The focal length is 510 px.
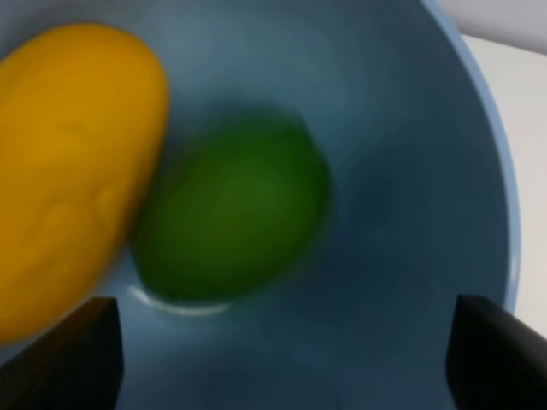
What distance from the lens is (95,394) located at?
0.104m

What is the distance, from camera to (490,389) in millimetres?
102

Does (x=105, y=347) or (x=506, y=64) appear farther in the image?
(x=506, y=64)

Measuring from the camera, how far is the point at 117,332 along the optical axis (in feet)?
0.387

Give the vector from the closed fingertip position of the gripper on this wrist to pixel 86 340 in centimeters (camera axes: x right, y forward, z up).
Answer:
(-4.0, -2.1, 0.6)

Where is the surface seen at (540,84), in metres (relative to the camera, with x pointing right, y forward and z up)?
(0.114, 0.221, 0.053)

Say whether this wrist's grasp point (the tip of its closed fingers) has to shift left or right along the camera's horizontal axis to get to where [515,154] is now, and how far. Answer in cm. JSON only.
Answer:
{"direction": "right", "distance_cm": 9.8}

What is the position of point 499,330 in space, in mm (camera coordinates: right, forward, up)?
(44, 99, -23)

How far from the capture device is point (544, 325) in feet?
0.698

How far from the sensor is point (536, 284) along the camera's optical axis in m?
0.214

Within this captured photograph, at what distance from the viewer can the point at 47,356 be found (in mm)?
90

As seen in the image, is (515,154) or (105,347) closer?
(105,347)

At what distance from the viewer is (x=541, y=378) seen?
0.086 meters

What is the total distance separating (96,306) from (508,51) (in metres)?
0.198

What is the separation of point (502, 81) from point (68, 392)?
20.5cm

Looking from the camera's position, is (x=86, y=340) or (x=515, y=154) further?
(x=515, y=154)

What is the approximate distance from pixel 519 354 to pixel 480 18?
0.177 m

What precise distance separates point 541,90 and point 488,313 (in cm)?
15.2

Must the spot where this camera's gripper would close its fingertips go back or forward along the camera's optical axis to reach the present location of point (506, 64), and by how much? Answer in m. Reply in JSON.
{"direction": "forward", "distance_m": 0.102}

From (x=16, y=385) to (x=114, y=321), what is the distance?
0.112 feet

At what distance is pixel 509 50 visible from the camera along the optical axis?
0.222m

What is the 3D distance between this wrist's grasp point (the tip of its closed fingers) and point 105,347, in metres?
0.041

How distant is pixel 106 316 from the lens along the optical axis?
0.358ft

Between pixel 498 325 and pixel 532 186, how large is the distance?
0.137 meters

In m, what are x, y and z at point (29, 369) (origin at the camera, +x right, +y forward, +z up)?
(-0.040, 0.086, -0.027)
